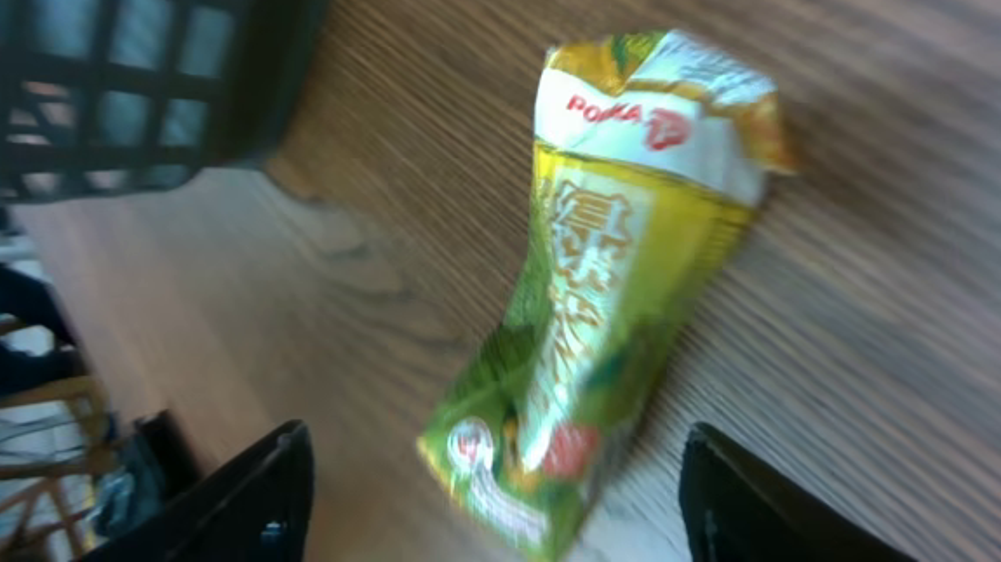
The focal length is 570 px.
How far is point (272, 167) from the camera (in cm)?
28.4
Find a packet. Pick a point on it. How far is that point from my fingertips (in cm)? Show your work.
Where the fingertips would meet: pixel (493, 453), depth ≈ 9.5 cm
Packet: pixel (660, 147), depth ≈ 13.0 cm
Ahead = object depth − fingertip depth = 13.0 − 9.5 = 3.5 cm
Right of the fingertips ≈ 3.8 cm
Down from the fingertips ≈ -5.8 cm
Total distance = √(ahead² + right² + down²) = √(3.5² + 3.8² + (-5.8)²) = 7.8 cm
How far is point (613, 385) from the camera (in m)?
0.143
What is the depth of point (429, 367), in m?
0.227
